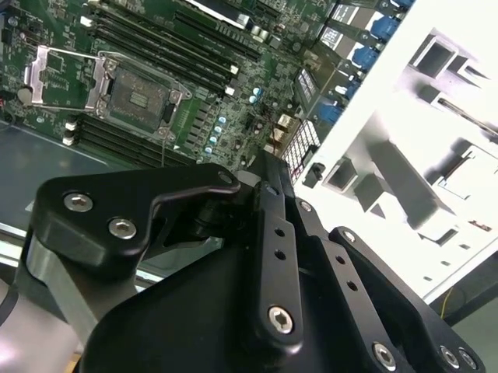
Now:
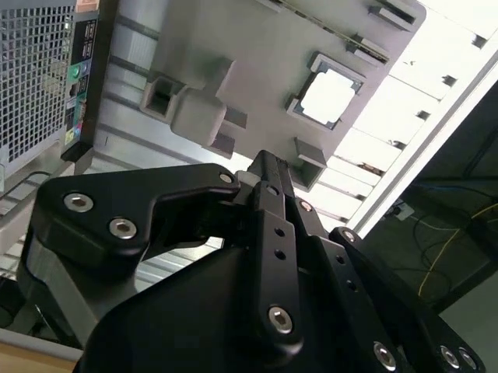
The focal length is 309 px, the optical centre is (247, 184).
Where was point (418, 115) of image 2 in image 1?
out of view
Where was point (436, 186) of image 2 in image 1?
hidden
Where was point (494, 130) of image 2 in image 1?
out of view
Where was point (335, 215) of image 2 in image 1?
[441, 260]
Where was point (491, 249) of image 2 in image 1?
out of view
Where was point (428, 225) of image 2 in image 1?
hidden
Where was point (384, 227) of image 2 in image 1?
hidden
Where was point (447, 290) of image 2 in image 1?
[462, 302]
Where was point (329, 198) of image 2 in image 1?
[440, 247]
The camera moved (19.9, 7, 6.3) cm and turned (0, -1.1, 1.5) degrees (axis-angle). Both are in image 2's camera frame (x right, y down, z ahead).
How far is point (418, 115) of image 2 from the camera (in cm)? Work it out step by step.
Same point in image 1: out of view, so can't triangulate
Depth ≈ 33.4 cm
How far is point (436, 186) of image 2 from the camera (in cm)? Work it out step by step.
Same point in image 1: hidden, so can't triangulate
Depth ≈ 123.1 cm
